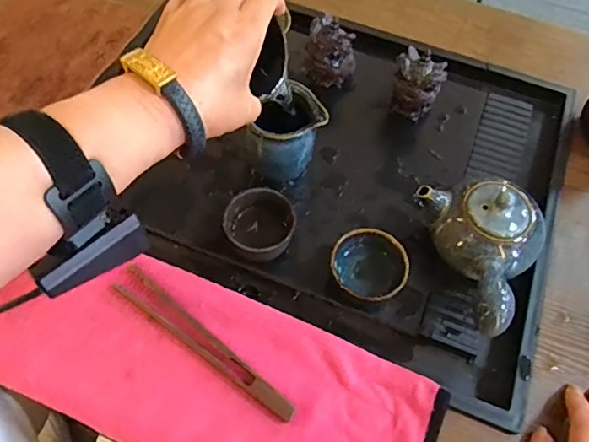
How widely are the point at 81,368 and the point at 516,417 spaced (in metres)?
0.336

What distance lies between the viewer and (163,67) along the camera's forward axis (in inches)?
12.06

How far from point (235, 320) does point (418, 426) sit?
16.1 cm

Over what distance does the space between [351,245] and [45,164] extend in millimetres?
252

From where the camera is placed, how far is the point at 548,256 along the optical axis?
46.0 cm

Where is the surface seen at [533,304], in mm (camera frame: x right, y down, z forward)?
(205, 71, 437)

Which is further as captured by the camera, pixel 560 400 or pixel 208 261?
pixel 208 261

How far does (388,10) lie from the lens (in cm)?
62.9

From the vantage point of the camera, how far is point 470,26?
0.623m

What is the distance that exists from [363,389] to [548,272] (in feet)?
0.659

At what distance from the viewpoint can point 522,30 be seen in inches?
24.70

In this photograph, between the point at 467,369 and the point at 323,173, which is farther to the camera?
the point at 323,173

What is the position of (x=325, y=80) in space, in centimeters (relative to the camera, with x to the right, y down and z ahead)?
(3.4, -15.5, 56.3)

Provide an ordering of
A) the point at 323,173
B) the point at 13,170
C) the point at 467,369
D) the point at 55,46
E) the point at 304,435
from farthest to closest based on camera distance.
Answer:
the point at 55,46 > the point at 323,173 > the point at 467,369 > the point at 304,435 > the point at 13,170

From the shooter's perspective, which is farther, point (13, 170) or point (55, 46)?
point (55, 46)

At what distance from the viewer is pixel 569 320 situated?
44.1cm

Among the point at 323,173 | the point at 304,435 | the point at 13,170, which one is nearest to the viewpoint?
the point at 13,170

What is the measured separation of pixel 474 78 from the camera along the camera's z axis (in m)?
0.583

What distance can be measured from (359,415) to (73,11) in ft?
1.756

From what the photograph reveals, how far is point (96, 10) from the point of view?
23.13 inches

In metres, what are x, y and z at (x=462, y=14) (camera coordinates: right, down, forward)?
(0.210, -0.259, 0.640)

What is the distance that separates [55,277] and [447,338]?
30.8cm

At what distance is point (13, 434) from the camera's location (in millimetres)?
479
